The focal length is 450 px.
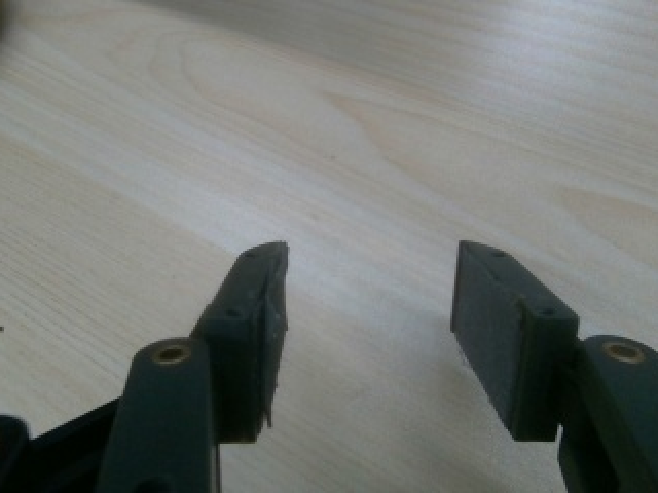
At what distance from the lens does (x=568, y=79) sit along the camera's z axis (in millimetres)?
158

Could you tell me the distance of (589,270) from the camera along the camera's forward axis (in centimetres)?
13.0

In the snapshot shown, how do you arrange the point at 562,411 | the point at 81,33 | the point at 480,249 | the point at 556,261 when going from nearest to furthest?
the point at 562,411
the point at 480,249
the point at 556,261
the point at 81,33

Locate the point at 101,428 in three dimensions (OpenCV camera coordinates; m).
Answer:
(-0.032, 0.026, 0.063)

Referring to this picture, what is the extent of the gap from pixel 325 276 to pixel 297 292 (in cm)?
1.0

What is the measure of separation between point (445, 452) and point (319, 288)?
0.186 feet

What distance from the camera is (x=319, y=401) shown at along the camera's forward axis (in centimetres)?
12.4

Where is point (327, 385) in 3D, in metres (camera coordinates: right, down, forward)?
(0.000, 0.039, 0.126)

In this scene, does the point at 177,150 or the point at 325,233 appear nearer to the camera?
the point at 325,233

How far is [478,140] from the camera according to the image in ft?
0.498

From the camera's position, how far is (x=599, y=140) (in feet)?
0.480

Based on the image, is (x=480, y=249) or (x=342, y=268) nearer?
(x=480, y=249)

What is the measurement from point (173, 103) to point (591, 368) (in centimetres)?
16.6

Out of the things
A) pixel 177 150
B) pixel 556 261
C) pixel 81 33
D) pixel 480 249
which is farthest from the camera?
pixel 81 33

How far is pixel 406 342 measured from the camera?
0.128 meters

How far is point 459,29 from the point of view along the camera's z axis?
0.173 meters

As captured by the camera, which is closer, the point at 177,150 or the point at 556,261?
the point at 556,261

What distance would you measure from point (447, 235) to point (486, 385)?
6.3cm

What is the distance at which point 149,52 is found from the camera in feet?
0.617

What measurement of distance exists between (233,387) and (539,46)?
6.47 inches

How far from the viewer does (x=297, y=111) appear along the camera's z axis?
0.166m

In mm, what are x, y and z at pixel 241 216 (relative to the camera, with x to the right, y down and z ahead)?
(-29, -10, 151)

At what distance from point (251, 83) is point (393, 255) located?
0.297 feet
